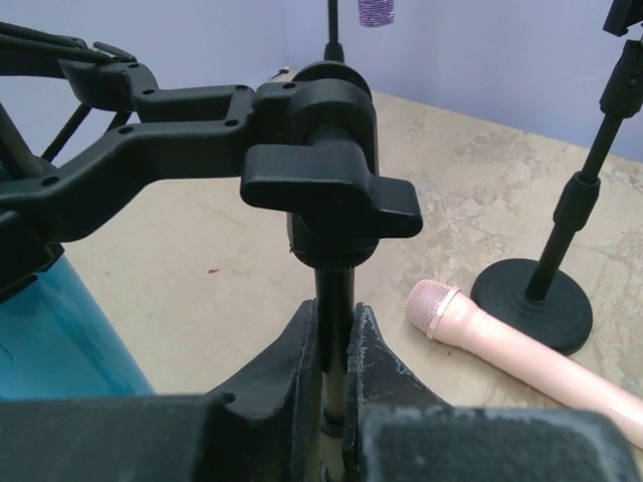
Question: What distance is the point at x=507, y=149 from the camera at? (Unit: cm) No need to be exact. Just the number.
Answer: 60

Question: Depth to the point at x=450, y=292, please. (Unit: cm) No need to be exact. Just the number.
Answer: 35

Question: How far does the point at x=206, y=83 lie from the point of view of this shot? (Unit: cm) No need to be exact. Just the number.
Answer: 71

Question: Is the point at x=198, y=272 nearer than 100 cm to the camera or not? (Y/N)
Answer: Y.

Question: Tell me the distance from the camera to the point at x=608, y=357. (Unit: cm) No need to be exact. Just the number.
Answer: 35

Question: How far does the camera sit from the point at x=511, y=383? (Unit: cm) No need to be exact. Just the number.
Answer: 34

Question: Could you tell me how far apart the point at x=198, y=272 and the point at x=507, y=149 really are? (Unit: cm) No need to be exact. Just the number.
Answer: 45

